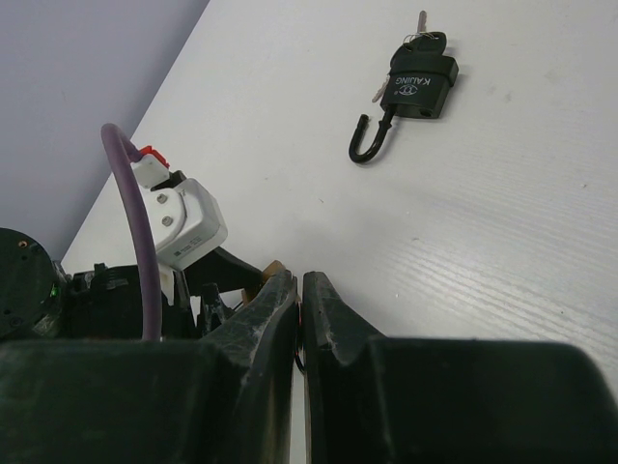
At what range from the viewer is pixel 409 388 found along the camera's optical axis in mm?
31

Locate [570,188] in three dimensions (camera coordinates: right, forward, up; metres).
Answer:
(0.175, 0.249, 0.027)

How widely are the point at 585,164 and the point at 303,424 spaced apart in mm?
278

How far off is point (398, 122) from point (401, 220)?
101 mm

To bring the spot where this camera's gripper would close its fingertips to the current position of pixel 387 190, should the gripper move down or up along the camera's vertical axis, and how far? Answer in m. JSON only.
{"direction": "up", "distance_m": 0.052}

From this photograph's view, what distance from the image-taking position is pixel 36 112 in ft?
2.08

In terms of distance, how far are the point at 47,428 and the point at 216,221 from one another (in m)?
0.20

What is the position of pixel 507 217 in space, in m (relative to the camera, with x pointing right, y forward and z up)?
(0.142, 0.266, 0.009)

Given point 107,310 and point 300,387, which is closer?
point 107,310

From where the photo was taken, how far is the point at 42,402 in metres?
0.03

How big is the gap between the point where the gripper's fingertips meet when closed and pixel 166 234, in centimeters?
10.2

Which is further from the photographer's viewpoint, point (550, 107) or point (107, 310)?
point (550, 107)

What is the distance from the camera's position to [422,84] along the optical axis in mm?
320

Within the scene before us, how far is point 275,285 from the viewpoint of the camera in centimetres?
11.8

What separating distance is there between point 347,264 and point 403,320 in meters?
0.07

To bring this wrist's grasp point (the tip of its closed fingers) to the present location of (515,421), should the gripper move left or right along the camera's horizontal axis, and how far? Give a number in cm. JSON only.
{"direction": "right", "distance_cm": 1.9}

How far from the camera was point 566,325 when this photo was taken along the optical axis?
0.23 meters

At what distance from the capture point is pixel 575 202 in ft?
0.80

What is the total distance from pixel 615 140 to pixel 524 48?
11.0cm

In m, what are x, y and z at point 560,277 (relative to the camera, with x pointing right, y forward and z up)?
(0.159, 0.235, -0.030)

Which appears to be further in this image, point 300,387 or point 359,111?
point 359,111

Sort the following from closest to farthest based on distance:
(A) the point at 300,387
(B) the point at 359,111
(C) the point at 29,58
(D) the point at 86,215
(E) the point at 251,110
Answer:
(A) the point at 300,387 → (B) the point at 359,111 → (E) the point at 251,110 → (C) the point at 29,58 → (D) the point at 86,215

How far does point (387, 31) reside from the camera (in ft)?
1.33

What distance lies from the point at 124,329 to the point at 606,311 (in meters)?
0.29

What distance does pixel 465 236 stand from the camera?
27.9cm

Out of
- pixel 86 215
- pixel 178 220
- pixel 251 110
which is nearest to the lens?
pixel 178 220

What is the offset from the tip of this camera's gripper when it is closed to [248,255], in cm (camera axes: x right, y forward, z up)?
(-6.0, 25.9, -1.0)
